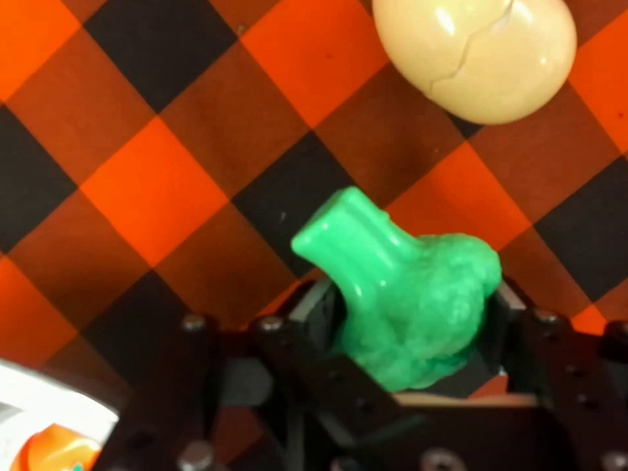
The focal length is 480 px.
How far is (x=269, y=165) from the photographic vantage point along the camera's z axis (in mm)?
182

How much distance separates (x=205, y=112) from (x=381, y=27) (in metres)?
0.071

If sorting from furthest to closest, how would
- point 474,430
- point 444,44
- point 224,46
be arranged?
point 224,46 > point 444,44 > point 474,430

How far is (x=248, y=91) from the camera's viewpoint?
0.177 meters

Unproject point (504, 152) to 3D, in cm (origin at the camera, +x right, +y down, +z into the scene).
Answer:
(7.1, -3.1, 17.9)

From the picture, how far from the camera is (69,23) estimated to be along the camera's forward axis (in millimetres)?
174

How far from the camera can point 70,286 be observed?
0.191 meters

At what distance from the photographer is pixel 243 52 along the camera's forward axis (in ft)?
0.574

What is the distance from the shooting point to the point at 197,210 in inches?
7.31

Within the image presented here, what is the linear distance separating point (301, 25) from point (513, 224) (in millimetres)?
108

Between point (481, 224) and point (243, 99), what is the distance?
101mm

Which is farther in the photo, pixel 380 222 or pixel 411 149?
pixel 411 149

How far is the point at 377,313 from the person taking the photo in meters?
0.145

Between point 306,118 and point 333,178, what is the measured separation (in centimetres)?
2.5

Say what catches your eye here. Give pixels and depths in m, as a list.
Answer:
- brown egg (480,59): 0.135 m
- green toy broccoli (408,294): 0.142 m

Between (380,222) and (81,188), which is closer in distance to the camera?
(380,222)

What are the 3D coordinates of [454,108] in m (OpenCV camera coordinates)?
(0.044, -0.040, 0.150)

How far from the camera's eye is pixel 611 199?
18.1cm
